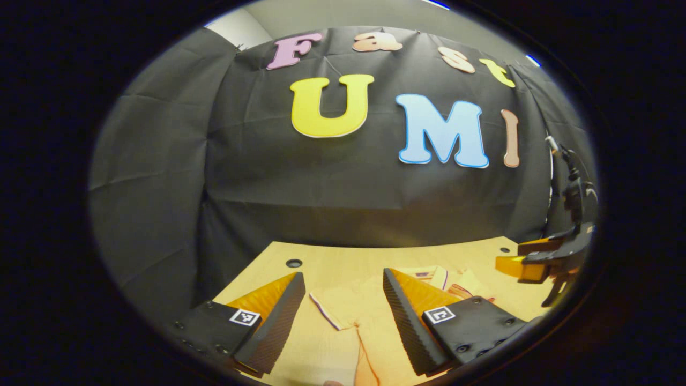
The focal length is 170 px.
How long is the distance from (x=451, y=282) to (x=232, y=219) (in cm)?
93.3

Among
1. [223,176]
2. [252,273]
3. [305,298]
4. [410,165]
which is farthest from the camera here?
[223,176]

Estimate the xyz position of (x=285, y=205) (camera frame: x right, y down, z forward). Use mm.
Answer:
(-235, 39, 668)

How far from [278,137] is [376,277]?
703 mm

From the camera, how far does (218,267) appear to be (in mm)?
734

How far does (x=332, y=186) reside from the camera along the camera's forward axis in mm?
646

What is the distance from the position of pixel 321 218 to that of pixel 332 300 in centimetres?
36.8

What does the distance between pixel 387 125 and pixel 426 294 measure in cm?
66.0

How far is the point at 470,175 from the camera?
585 mm

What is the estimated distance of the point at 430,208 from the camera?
0.626 meters

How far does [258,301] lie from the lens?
0.087 m

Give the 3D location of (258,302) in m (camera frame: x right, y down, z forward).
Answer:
(-0.058, 0.082, 0.086)

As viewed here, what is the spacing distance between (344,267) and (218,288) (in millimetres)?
849

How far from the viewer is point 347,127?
626 mm

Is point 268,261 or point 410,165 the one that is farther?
point 410,165

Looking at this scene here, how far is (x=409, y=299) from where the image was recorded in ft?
0.294

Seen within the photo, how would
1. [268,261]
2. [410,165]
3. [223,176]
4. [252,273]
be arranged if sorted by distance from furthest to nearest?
[223,176] > [410,165] > [268,261] > [252,273]

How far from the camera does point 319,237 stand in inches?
26.76

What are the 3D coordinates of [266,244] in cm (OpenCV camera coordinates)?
(-35.7, 25.0, 71.0)

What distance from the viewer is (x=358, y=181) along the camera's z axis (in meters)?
0.638

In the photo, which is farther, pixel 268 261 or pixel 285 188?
pixel 285 188

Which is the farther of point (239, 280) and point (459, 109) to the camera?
point (459, 109)

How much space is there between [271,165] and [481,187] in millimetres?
927
